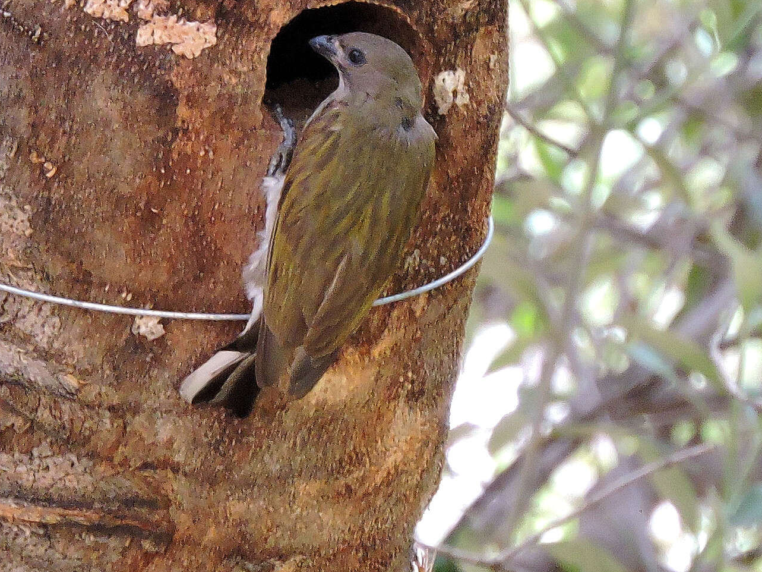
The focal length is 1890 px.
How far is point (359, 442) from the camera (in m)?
0.59
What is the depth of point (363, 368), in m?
0.59
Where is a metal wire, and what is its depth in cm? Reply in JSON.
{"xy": [104, 307], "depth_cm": 56.1}
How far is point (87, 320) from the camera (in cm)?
56.6
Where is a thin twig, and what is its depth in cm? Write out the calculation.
Location: (608, 494)
Opposite edges: (499, 560), (715, 443)
Size in the image = sqrt((715 - 499)**2 + (560 - 443)**2) = 246 px
Real size ~ 10.4 cm
Distance = focal length * real size / size in the image = 1890 * 10.4 / 246 = 79.9 cm
